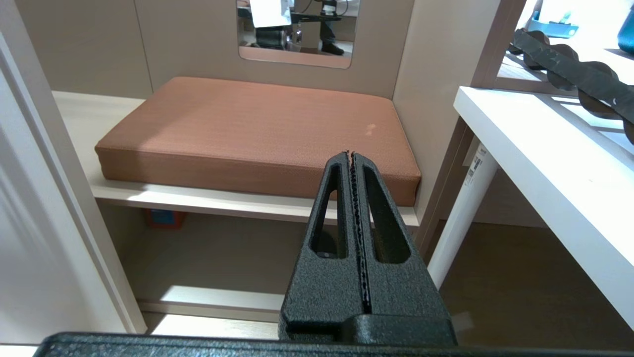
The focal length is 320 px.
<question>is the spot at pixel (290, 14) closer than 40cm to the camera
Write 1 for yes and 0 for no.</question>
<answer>0</answer>
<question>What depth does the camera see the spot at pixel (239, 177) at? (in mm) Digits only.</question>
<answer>667</answer>
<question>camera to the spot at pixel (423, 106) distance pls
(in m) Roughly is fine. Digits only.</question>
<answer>0.70</answer>
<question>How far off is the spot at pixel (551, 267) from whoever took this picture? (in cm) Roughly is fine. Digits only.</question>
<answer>114</answer>
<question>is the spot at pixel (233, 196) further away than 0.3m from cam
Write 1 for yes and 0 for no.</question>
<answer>1</answer>
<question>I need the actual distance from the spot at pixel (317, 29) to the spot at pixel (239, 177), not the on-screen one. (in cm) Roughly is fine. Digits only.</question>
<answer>52</answer>
